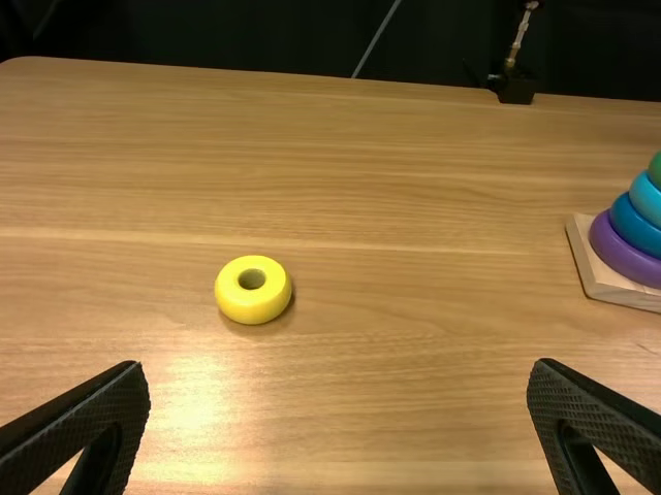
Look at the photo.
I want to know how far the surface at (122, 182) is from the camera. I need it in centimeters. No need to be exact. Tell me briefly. Seen from the camera, the surface at (122, 182) lies at a depth of 35 cm.
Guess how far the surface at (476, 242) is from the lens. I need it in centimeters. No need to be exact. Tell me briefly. Seen from the camera, the surface at (476, 242) lies at a depth of 33 cm.
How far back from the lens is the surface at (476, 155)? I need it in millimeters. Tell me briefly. The surface at (476, 155) lies at roughly 440 mm from the camera.
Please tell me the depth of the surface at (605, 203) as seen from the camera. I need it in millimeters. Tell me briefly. Along the camera's viewing axis, the surface at (605, 203) is 390 mm out.
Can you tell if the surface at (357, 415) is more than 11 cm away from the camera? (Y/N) Y
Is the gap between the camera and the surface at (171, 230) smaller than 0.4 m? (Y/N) Y
